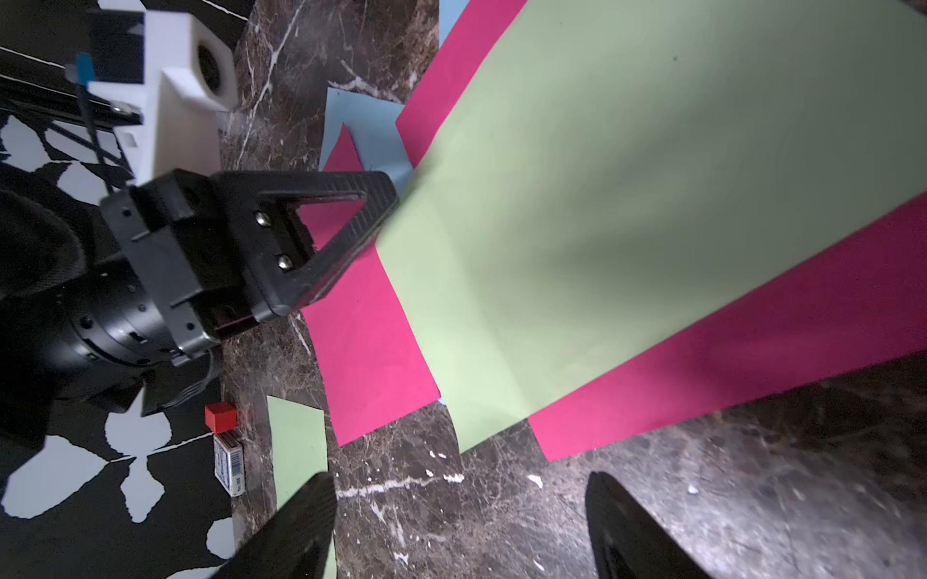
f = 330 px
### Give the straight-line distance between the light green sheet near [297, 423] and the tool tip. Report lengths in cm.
The gap is 31.4 cm.

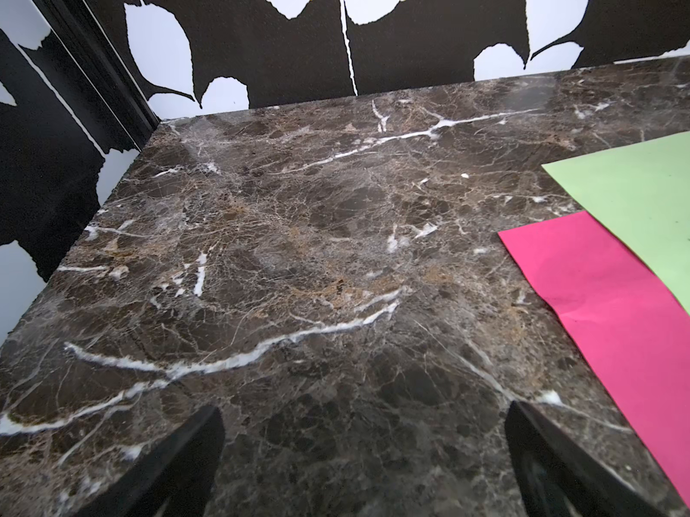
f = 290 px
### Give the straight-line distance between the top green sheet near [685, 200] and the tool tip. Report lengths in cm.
The gap is 28.6 cm.

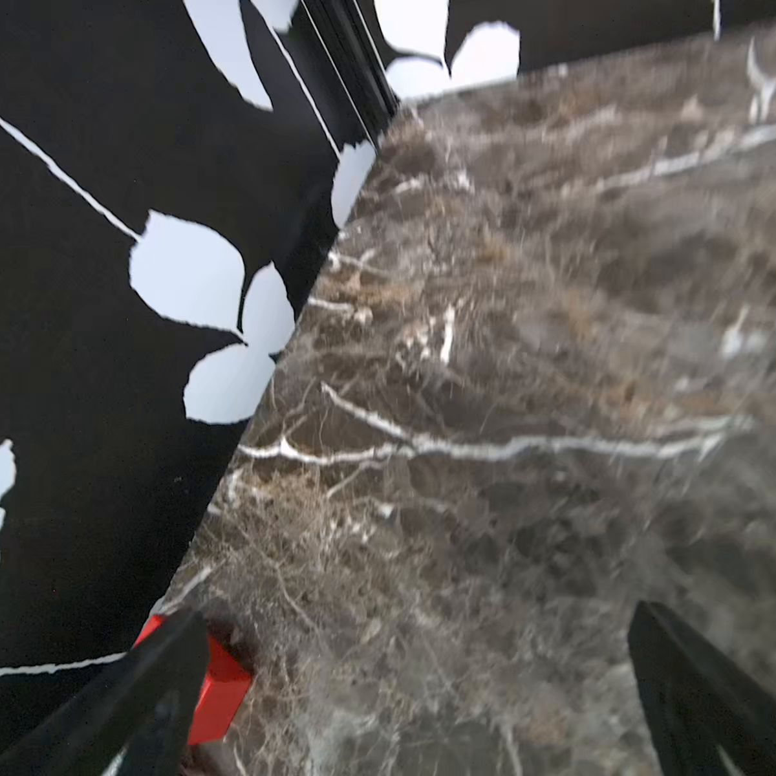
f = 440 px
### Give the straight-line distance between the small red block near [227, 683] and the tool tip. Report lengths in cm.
The gap is 17.3 cm.

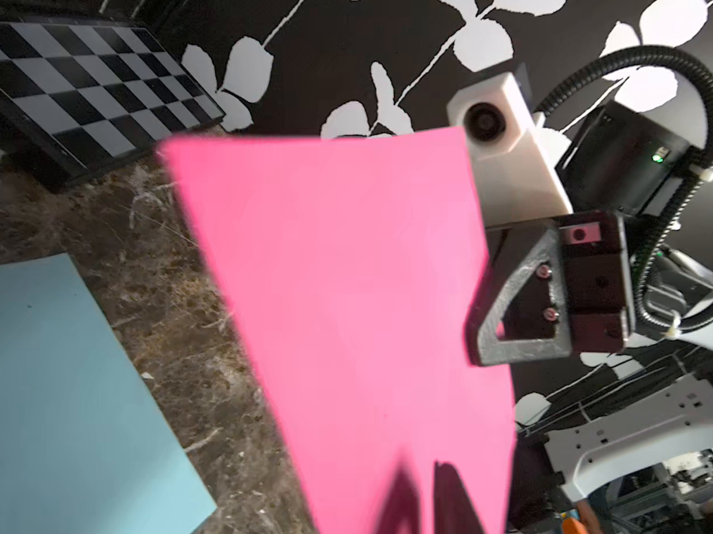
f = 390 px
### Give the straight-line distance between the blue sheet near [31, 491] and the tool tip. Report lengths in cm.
The gap is 24.5 cm.

